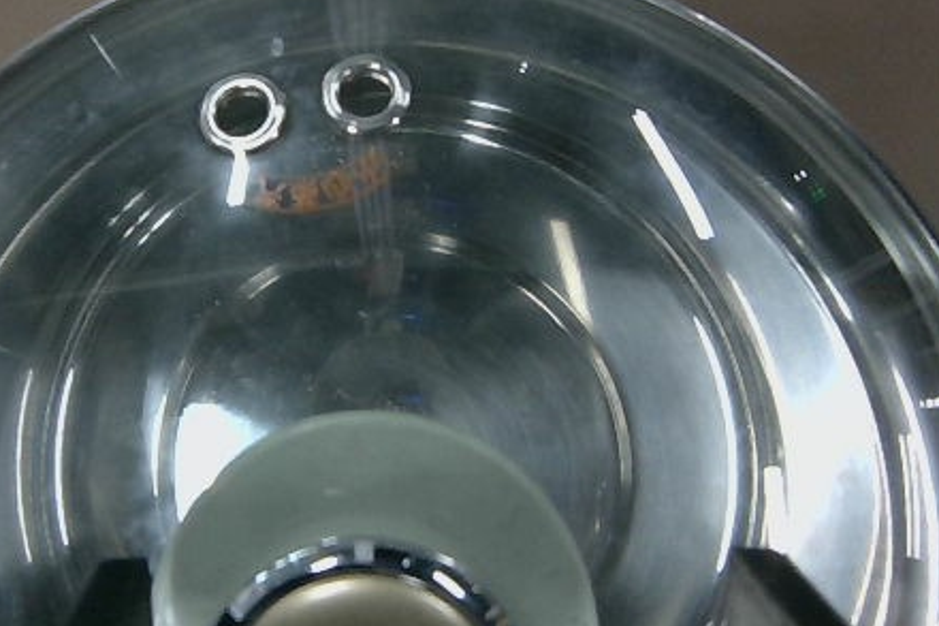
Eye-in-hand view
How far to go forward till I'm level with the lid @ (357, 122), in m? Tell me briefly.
The lid @ (357, 122) lies ahead of the gripper tips, along the gripper axis, by 0.053 m.
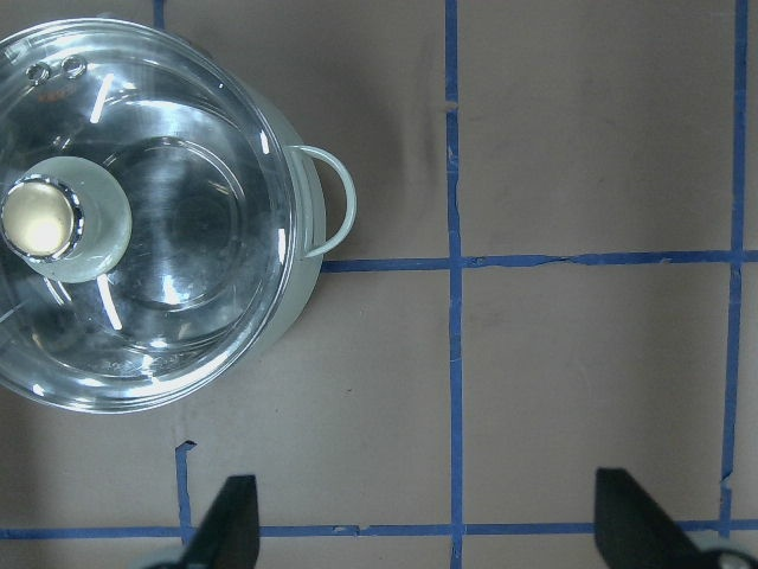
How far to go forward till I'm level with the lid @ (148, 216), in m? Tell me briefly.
The lid @ (148, 216) lies ahead of the gripper tips, along the gripper axis, by 0.220 m.
